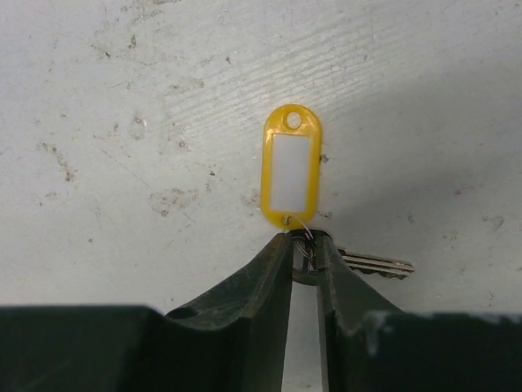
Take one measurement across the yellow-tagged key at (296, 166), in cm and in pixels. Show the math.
True size ≈ 2.2 cm
Edges: (262, 165), (318, 168)
Size in pixels = √((318 − 262)² + (168 − 165)²) = 56 px
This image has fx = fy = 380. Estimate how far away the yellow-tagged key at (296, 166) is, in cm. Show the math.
Depth = focal length × true size / size in pixels = 380 × 2.2 / 56 = 14.9 cm
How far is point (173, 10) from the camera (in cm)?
14.2
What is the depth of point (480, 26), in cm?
13.3
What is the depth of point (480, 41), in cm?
13.4
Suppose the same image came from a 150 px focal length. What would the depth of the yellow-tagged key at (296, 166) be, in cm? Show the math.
Depth = focal length × true size / size in pixels = 150 × 2.2 / 56 = 5.9 cm
